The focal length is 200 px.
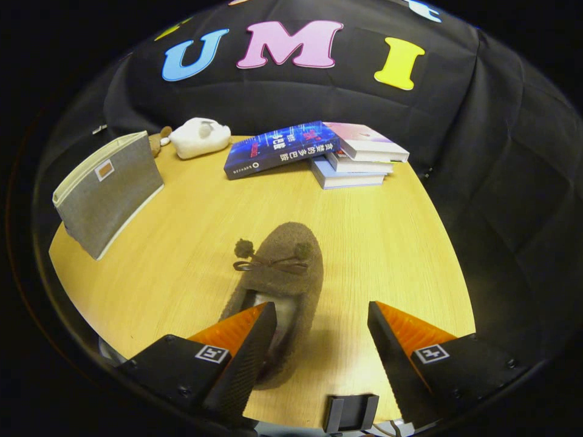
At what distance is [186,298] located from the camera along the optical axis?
0.229 meters

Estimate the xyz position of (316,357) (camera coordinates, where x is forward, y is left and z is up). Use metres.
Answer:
(0.172, -0.020, -0.181)

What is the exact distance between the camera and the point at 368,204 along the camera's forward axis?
391 millimetres

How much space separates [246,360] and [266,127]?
32.17 inches

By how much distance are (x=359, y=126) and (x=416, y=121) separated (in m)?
0.329

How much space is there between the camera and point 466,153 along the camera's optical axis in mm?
554

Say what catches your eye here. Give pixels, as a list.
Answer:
- brown fuzzy shoe (282, 270)

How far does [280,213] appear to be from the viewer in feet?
1.209

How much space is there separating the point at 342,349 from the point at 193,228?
12.53 inches

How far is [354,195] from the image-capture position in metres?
0.415

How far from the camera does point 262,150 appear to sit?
0.441m

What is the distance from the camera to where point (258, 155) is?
16.97 inches

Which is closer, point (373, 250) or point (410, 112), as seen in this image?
point (373, 250)

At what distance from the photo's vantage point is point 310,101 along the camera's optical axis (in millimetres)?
621

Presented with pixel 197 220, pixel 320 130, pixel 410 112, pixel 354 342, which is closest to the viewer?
pixel 354 342

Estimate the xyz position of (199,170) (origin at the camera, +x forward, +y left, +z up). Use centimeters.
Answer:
(49.6, 25.9, 15.2)

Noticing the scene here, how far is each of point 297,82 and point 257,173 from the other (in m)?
0.456

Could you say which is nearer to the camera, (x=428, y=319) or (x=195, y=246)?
(x=428, y=319)
